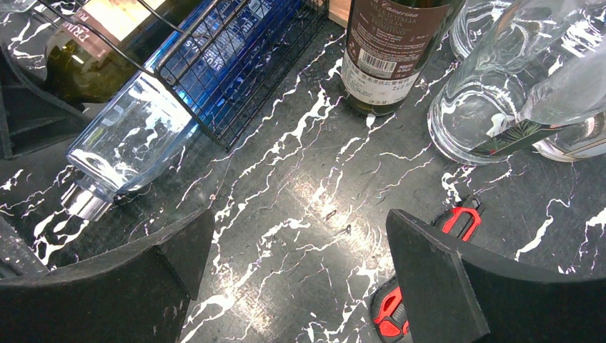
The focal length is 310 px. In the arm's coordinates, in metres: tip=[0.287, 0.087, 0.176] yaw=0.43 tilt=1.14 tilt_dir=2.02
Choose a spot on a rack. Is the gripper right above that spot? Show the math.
Rack: at (239, 89)
Where the gripper would land: (304, 237)
Offset right in the image ≈ -0.070 m
Offset up in the image ≈ 0.156 m
Image right, in the arm's axes = (cos(yaw), sin(yaw)) = (cos(0.43), sin(0.43)) = (0.909, 0.417)
Image up, in the arm's axes = (-sin(yaw), cos(yaw)) = (-0.417, 0.909)
Move = offset right × image right + offset up × image up = -0.070 × (0.909, 0.417) + 0.156 × (-0.417, 0.909) = (-0.129, 0.113) m
New position = tip + move = (0.287, 0.087) + (-0.129, 0.113) = (0.158, 0.200) m
Length of the move = √((-0.129)² + 0.113²) = 0.171 m
Lined up (within 0.02 m)? 0.171 ≥ 0.02, so no
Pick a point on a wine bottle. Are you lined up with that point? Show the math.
Wine bottle: at (91, 71)
Where the gripper would land: (304, 237)
Offset right in the image ≈ -0.194 m
Offset up in the image ≈ 0.146 m
Image right, in the arm's axes = (cos(yaw), sin(yaw)) = (cos(0.43), sin(0.43)) = (0.909, 0.417)
Image up, in the arm's axes = (-sin(yaw), cos(yaw)) = (-0.417, 0.909)
Move = offset right × image right + offset up × image up = -0.194 × (0.909, 0.417) + 0.146 × (-0.417, 0.909) = (-0.237, 0.052) m
New position = tip + move = (0.287, 0.087) + (-0.237, 0.052) = (0.050, 0.139) m
Length of the move = √((-0.237)² + 0.052²) = 0.243 m
Lined up (within 0.02 m)? 0.243 ≥ 0.02, so no
